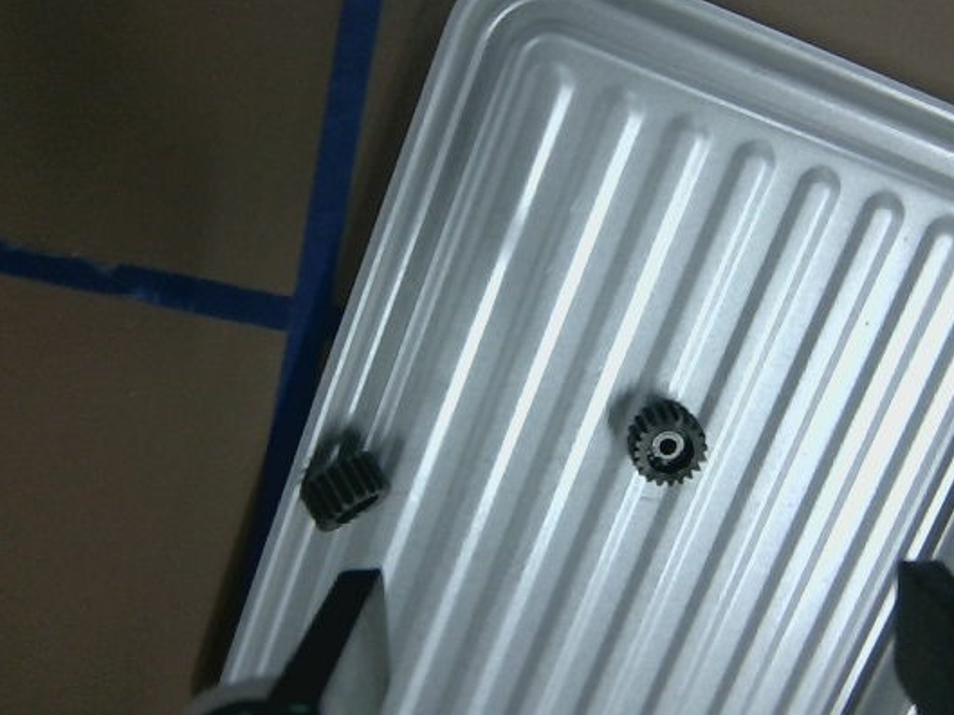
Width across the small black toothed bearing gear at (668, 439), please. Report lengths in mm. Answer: 20 mm
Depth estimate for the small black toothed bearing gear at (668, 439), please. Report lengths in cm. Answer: 23.7 cm
